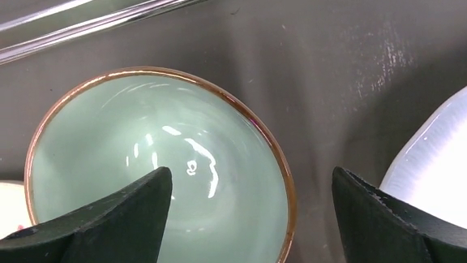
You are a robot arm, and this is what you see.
[request] Would turning the camera right swing it away from or toward the white plate at (456, 169)?
[reply] Toward
[request] If a grasp were aimed at the exact centre of this view, on which side of the pale mint bowl at (130, 122) would the gripper close, right or left?
[reply] Right
[request] Suppose a half-photo thumbnail must include the part of the white plate at (456, 169). Which half, right or left, should it show?
[reply] Right
[request] To keep the part of the pale mint bowl at (130, 122) in the shot while discarding one half, right or left, which half goes?
[reply] Right
